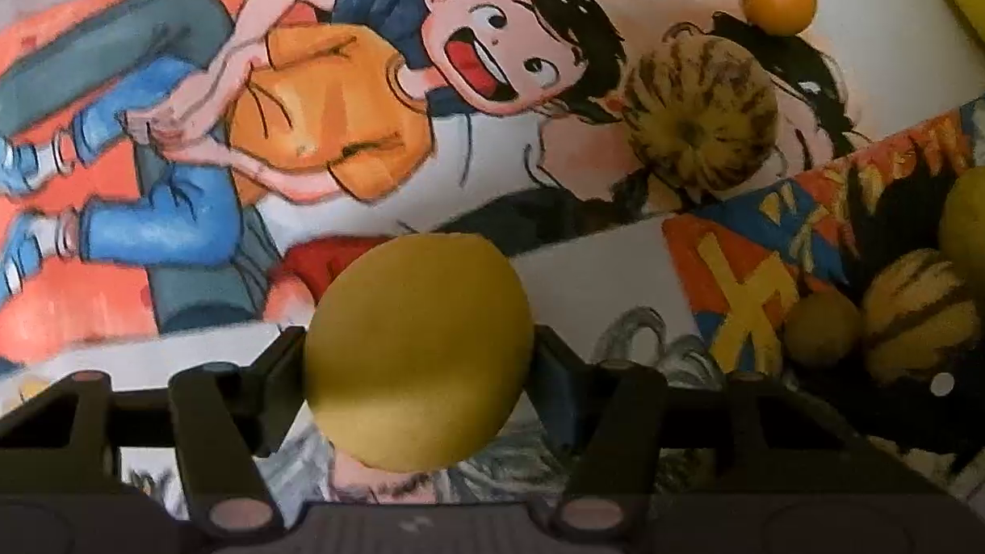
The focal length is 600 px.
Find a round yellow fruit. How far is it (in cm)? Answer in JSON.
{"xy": [417, 350], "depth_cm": 11.9}
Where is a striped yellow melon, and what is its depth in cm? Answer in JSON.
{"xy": [700, 114], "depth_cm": 16.2}
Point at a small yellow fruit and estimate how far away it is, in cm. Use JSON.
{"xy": [823, 328], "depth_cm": 15.6}
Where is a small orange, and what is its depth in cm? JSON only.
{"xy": [779, 1], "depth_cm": 21.0}
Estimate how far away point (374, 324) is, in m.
0.12
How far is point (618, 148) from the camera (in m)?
0.20
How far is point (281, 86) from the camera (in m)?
0.20
